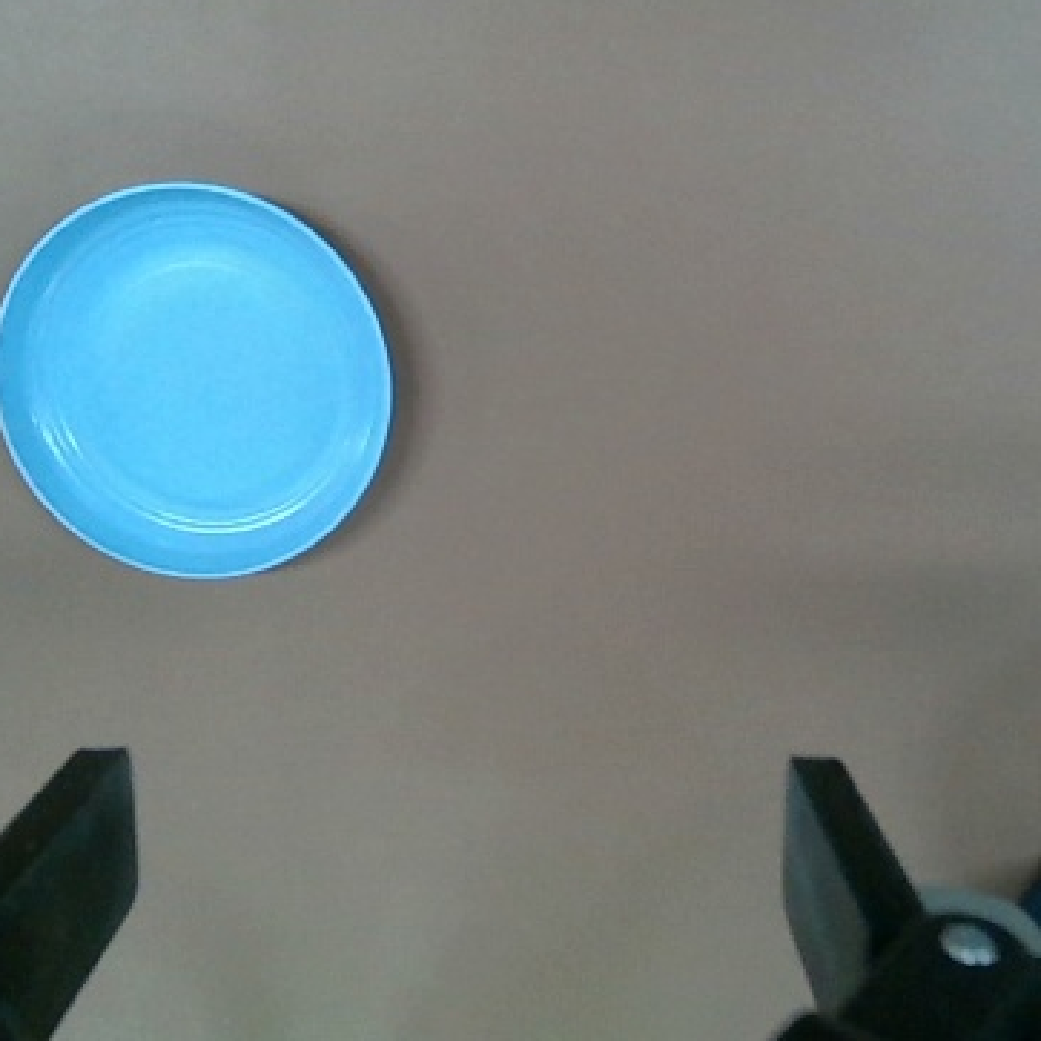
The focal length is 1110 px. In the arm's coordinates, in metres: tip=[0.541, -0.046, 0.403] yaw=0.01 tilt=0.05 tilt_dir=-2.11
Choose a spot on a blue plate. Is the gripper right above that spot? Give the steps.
Blue plate: pixel (187, 345)
Spot straight below the gripper: (536, 369)
Offset right in the image: about -0.175 m
Offset up in the image: about 0.015 m
Image right, in the arm's axes = (cos(yaw), sin(yaw)) = (cos(0.01), sin(0.01)) = (1.000, 0.010)
Image up, in the arm's axes = (-sin(yaw), cos(yaw)) = (-0.010, 1.000)
Move = offset right * image right + offset up * image up = -0.175 * (1.000, 0.010) + 0.015 * (-0.010, 1.000) = (-0.175, 0.013) m
Goal = tip + move = (0.541, -0.046) + (-0.175, 0.013) = (0.366, -0.033) m
Distance to move = sqrt((-0.175)^2 + 0.013^2) = 0.175 m
Lined up (within 0.02 m)? 0.175 >= 0.02, so no
